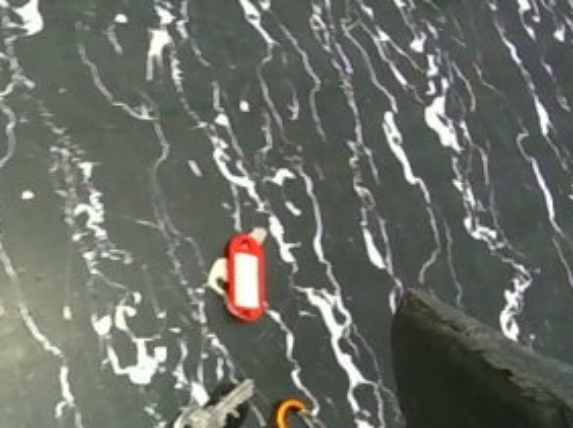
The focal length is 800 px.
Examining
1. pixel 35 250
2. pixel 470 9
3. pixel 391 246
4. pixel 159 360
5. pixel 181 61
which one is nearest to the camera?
pixel 35 250

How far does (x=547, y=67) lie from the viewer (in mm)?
701

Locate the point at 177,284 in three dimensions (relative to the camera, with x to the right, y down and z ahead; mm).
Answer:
(-57, 37, 416)

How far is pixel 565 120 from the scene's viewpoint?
69.2 centimetres

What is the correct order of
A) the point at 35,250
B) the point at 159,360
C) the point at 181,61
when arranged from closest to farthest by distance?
the point at 35,250 → the point at 159,360 → the point at 181,61

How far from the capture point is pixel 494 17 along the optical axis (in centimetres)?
67.5

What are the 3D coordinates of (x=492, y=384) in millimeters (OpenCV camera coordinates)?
(26, 22, 107)

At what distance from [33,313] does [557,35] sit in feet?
1.785

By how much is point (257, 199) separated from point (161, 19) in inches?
4.72

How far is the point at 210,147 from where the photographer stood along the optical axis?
17.93 inches

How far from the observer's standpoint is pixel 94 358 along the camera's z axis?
1.229 ft

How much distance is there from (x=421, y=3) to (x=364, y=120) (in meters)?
0.135

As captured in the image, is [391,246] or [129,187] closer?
[129,187]

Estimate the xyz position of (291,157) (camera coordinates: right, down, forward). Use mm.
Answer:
(2, -35, 493)

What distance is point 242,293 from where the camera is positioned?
434 millimetres

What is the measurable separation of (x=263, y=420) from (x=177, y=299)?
0.079 metres

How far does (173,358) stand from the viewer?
0.402 metres

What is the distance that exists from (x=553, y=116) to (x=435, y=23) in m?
0.135

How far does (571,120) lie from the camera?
2.291 ft

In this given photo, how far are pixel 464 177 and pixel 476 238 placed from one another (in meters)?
0.045

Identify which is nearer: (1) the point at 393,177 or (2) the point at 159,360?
(2) the point at 159,360

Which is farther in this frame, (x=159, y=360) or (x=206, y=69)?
(x=206, y=69)

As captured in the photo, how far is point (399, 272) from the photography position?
0.520 meters
